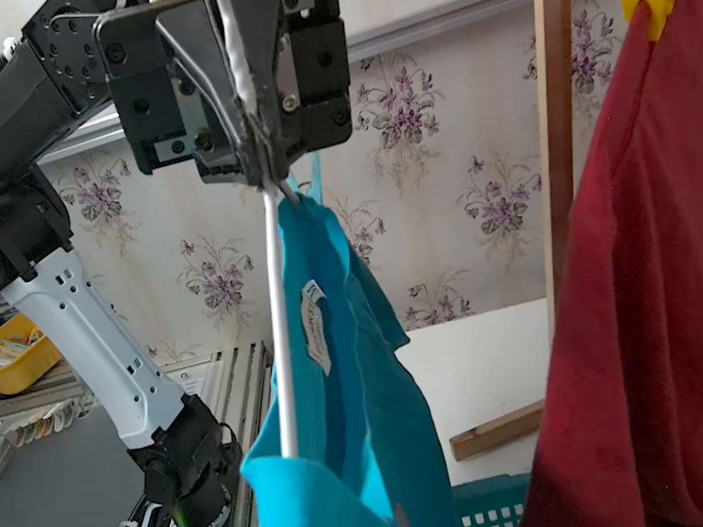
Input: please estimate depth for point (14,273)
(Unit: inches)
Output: 17.6 inches
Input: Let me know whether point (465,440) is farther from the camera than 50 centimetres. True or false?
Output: true
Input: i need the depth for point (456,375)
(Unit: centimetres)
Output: 72.4 centimetres
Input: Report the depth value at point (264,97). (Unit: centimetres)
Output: 16.9 centimetres
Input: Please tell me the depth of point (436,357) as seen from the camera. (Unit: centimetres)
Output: 75.9 centimetres
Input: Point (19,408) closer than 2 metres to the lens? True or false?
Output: true
